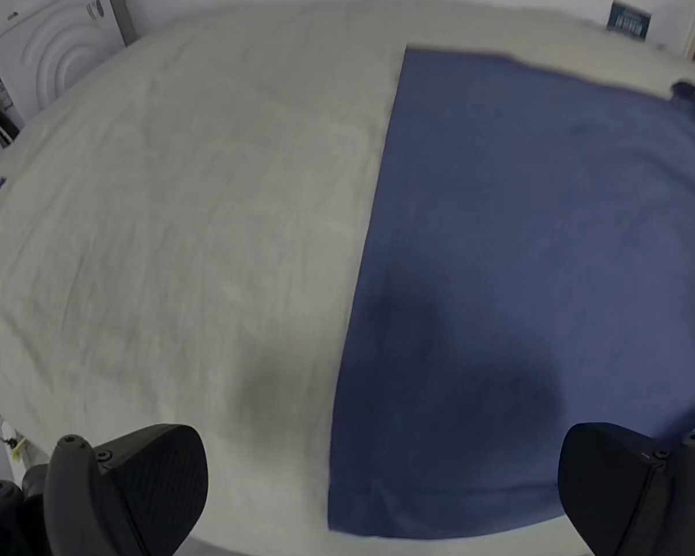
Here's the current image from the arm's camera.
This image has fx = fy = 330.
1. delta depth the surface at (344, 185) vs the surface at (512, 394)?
approx. 9.0 centimetres
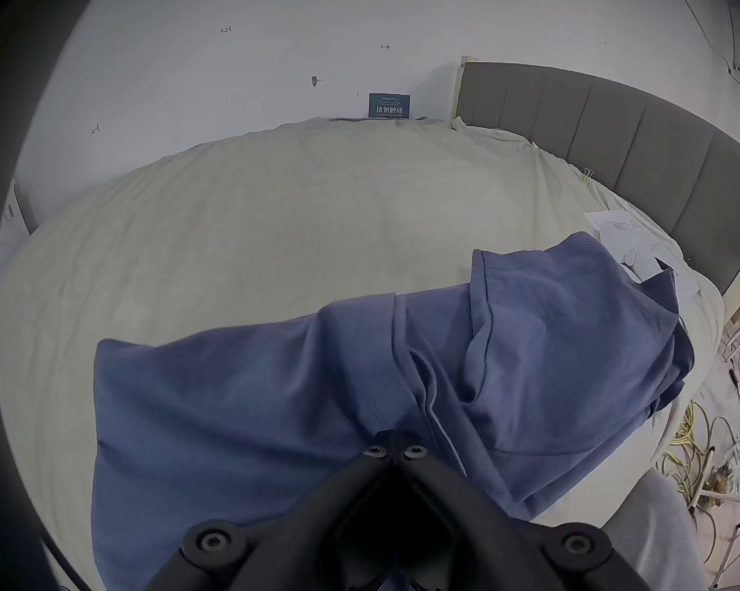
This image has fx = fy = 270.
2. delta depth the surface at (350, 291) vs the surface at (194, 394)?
approx. 7.5 centimetres
